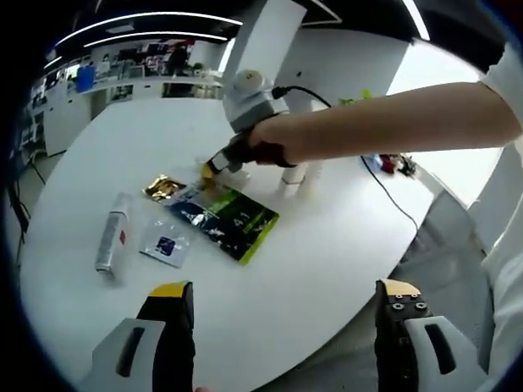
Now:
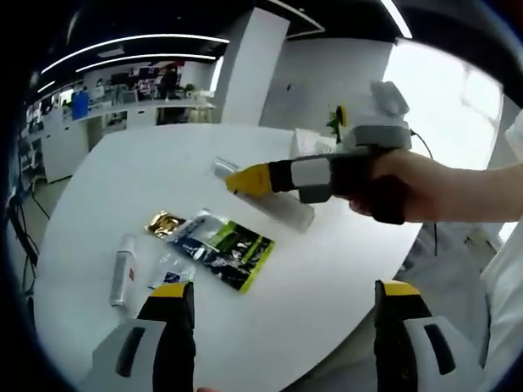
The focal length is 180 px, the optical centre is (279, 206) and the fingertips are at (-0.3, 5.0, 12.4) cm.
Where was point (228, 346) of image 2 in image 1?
[225, 324]
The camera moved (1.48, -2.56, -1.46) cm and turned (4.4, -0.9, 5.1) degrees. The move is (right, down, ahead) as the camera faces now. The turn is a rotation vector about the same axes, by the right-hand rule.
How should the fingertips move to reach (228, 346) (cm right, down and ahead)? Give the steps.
Same point in image 1: (225, 324)
Lens distortion: too large to triangulate
Depth ≈ 15.3 cm
Right of the camera ≈ -5.8 cm
Down from the camera ≈ 16.0 cm
Offset = (right, down, depth) - fingertips = (-5.8, 16.0, 15.3) - (-0.3, 5.0, 12.4) = (-5.5, 11.0, 2.9) cm
Would closing now pinch that exact spot? no
